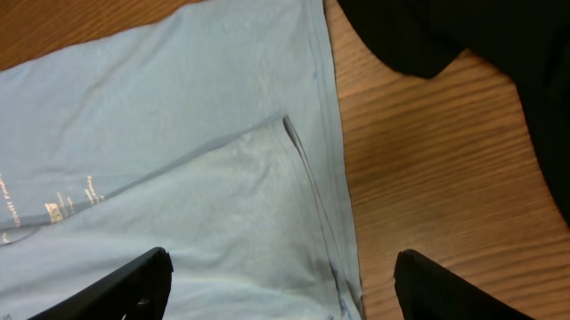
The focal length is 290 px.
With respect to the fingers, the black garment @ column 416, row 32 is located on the right.
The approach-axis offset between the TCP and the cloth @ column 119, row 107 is twenty centimetres.
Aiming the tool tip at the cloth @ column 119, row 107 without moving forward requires sixteen centimetres to the left and zero centimetres up.
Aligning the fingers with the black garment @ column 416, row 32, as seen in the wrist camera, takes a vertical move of seven centimetres up.
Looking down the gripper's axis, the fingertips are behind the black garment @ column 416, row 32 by fifteen centimetres.
